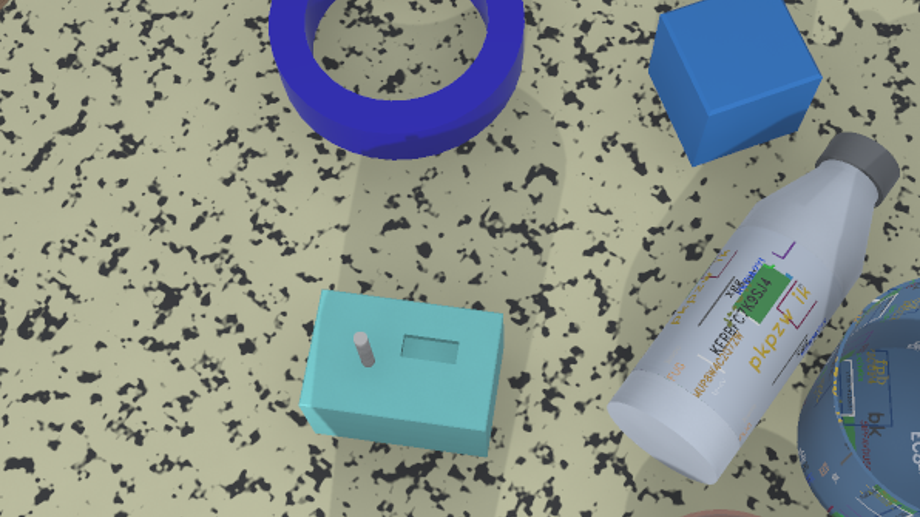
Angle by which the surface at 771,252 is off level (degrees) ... 17
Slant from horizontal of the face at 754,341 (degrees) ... 16
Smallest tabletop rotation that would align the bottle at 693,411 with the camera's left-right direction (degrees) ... 53
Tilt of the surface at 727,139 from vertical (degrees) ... 0
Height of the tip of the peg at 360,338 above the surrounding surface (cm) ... 2.7
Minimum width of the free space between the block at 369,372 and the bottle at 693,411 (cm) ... 4.2
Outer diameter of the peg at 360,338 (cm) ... 0.5
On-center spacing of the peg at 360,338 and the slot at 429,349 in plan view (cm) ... 2.3
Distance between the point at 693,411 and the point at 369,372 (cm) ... 11.6
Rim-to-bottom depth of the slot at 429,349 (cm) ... 0.4
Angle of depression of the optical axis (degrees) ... 69
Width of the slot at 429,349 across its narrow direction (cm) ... 0.9
